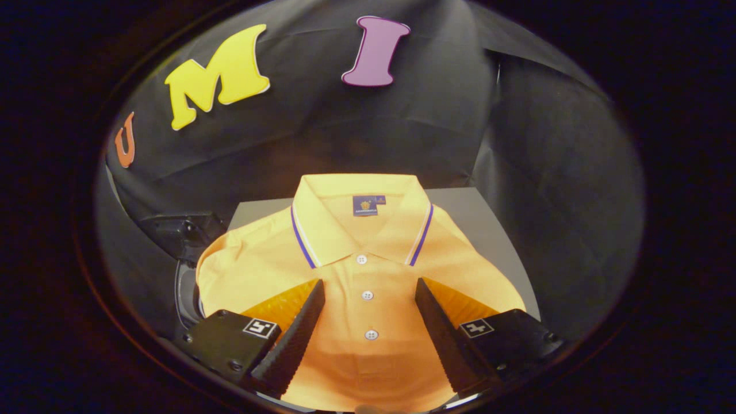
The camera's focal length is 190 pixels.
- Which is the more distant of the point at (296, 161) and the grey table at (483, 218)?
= point at (296, 161)
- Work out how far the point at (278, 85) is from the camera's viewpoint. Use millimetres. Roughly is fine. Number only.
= 306
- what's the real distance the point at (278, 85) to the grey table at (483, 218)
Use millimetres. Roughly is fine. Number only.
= 535
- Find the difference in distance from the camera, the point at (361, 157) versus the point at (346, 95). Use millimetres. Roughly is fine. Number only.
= 188
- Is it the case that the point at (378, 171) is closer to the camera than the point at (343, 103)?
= No.
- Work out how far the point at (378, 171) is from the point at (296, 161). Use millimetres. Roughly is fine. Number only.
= 278
